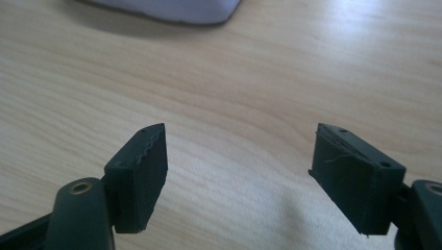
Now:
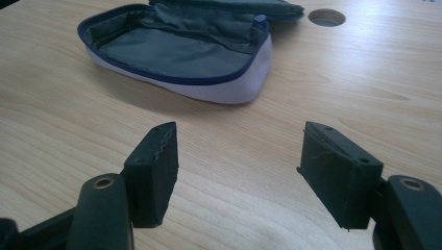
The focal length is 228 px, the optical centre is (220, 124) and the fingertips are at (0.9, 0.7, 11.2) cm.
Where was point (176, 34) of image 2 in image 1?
out of view
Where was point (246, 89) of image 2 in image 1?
[218, 3]
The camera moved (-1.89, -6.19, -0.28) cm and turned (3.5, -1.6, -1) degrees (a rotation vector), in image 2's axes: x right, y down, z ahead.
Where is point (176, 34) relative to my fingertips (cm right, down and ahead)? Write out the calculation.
Match in image 1: out of view, so can't triangulate
Depth ≈ 30.2 cm
Right of the camera = (x − centre x) × depth / focal length = (176 − 220) × 30.2 / 228 = -5.8 cm
Down from the camera = (y − centre y) × depth / focal length = (34 − 124) × 30.2 / 228 = -11.9 cm
From the fingertips = (right, down, depth) − fingertips = (-5.8, -11.9, 30.2) − (0.9, 0.7, 11.2) = (-6.7, -12.6, 19.0) cm
Would closing now pinch that exact spot? no
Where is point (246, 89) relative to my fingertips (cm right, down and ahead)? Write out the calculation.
Match in image 1: (218, 3)
Lens distortion: small
Without the rotation = (218, 3) rotated by (-3.5, 1.6, 1) degrees = (226, 20)
Disparity in y = 20 − 89 = -69 px
Pixels from centre = 20 − 124 = -104 px
Depth = (focal length × move down − pixels from centre × move ahead) / disparity = (228 × (-6.19) − (-104) × (-0.28)) / (-69) = (-1411.32 − 29.12) / (-69) = -1440.44 / (-69) = 20.9 cm
Right of the camera = (x − centre x) × depth / focal length = (246 − 220) × 20.9 / 228 = 2.4 cm
Down from the camera = (y − centre y) × depth / focal length = (89 − 124) × 20.9 / 228 = -3.2 cm
From the fingertips = (right, down, depth) − fingertips = (2.4, -3.2, 20.9) − (0.9, 0.7, 11.2) = (1.5, -3.9, 9.7) cm
Would closing now pinch that exact spot? no
